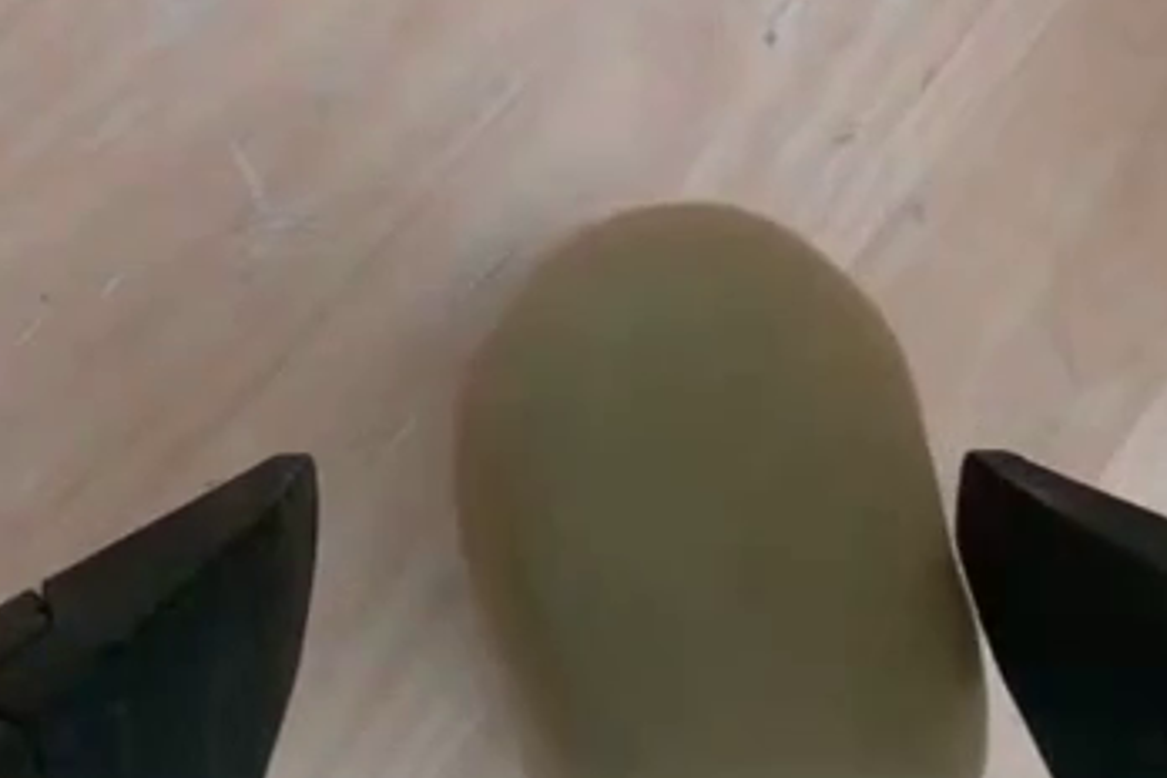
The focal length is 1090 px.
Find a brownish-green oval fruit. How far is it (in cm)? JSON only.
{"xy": [699, 494], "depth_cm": 10.1}
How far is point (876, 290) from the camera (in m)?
0.146
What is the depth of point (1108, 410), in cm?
15.5
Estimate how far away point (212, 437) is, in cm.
12.4
